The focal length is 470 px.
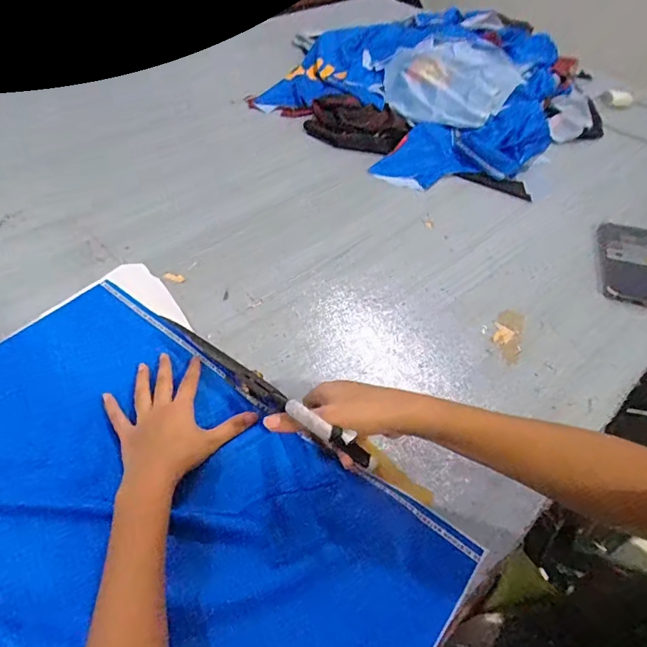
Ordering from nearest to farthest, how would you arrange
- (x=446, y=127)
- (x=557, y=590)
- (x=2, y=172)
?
(x=557, y=590), (x=2, y=172), (x=446, y=127)

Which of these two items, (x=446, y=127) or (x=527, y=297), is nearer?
(x=527, y=297)

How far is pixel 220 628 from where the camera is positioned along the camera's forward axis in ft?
1.182

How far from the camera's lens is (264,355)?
54.1 centimetres

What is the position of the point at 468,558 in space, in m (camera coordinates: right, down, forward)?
(0.127, 0.206, 0.408)

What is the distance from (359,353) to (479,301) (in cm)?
18.5

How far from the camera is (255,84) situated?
1049 millimetres

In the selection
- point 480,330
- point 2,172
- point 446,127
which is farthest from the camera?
point 446,127

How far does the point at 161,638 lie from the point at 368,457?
0.208 metres

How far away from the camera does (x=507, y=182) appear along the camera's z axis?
2.711 feet

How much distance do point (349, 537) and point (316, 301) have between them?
299mm

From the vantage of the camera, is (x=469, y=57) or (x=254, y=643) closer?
(x=254, y=643)

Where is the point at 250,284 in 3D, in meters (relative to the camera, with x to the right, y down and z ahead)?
(-0.097, -0.052, 0.618)

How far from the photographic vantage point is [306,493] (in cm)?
43.2

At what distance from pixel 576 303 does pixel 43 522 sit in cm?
65.5

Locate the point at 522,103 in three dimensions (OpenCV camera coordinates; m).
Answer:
(0.405, -0.447, 0.947)

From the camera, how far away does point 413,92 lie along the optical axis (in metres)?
0.951

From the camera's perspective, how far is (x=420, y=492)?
1.462 feet

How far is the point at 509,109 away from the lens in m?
0.923

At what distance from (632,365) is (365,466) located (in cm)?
37.5

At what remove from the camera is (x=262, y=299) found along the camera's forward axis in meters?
0.603

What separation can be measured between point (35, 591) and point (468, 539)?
0.360m

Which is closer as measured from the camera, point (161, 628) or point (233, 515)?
point (161, 628)
